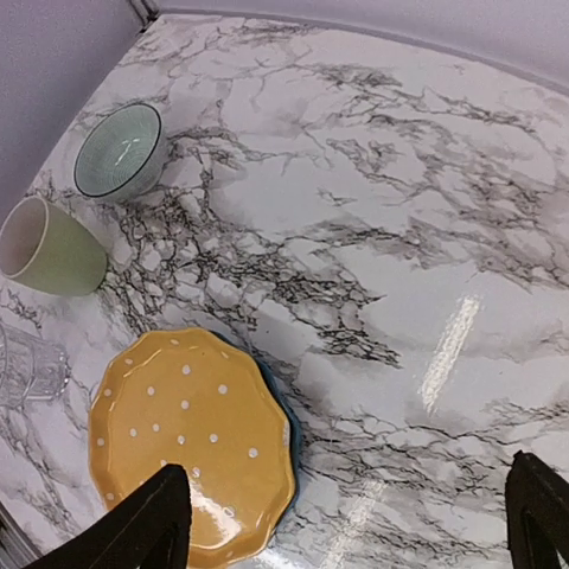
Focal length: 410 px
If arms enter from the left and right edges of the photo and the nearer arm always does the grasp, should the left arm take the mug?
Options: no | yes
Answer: yes
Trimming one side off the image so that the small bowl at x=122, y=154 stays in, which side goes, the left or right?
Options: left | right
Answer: right
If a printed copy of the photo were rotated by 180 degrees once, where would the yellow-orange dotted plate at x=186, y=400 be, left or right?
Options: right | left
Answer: right
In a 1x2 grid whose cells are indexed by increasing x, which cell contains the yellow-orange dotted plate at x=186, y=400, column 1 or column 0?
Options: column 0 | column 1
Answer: column 0
